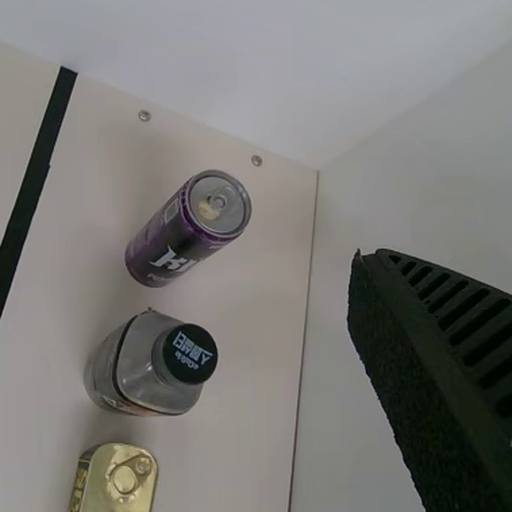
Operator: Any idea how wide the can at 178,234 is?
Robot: 5.3 cm.
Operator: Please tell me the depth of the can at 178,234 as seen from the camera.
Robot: 40.2 cm.
